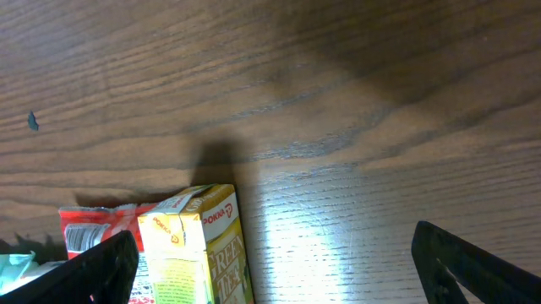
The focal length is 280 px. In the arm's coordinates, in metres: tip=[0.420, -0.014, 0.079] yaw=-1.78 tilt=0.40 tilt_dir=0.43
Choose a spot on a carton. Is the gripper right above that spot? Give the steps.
Carton: at (190, 229)
Spot straight below the gripper: (301, 189)
Gap right in the image ≈ -0.051 m
Gap up in the image ≈ -0.011 m
Image right, in the arm's axes = (cos(yaw), sin(yaw)) = (cos(-1.78), sin(-1.78)) = (-0.208, -0.978)
Image up, in the arm's axes = (-sin(yaw), cos(yaw)) = (0.978, -0.208)
Move = gap right × image right + gap up × image up = -0.051 × (-0.208, -0.978) + (-0.011) × (0.978, -0.208) = (0.000, 0.052) m
Target = tip + move = (0.420, -0.014) + (0.000, 0.052) = (0.420, 0.038) m
Length of the move = √(0.000² + 0.052²) = 0.052 m
Lined up (within 0.02 m)? 0.052 ≥ 0.02, so no
